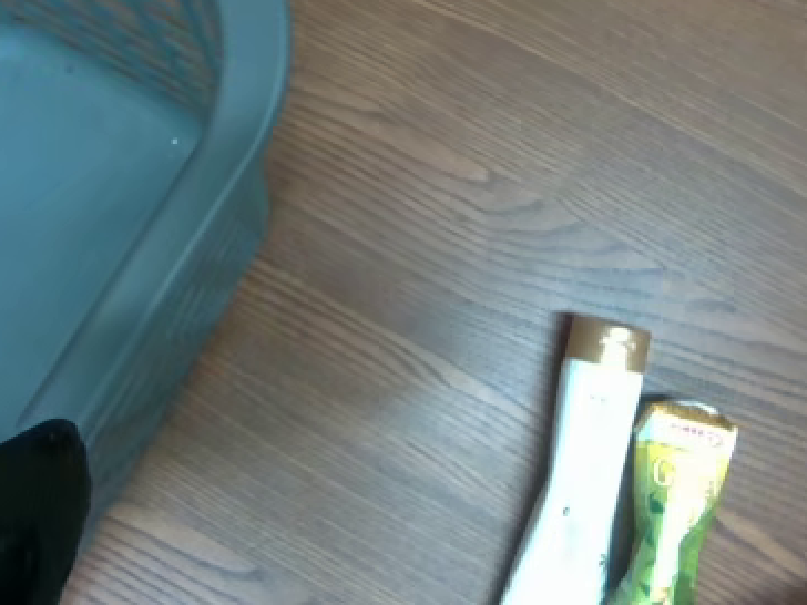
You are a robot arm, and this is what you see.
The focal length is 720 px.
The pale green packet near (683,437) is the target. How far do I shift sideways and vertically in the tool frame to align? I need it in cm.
Aligning the claw with the pale green packet near (683,437) in the gripper's frame takes 13.4 centimetres to the right and 23.2 centimetres down.
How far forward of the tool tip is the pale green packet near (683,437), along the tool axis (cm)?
About 24.7 centimetres.
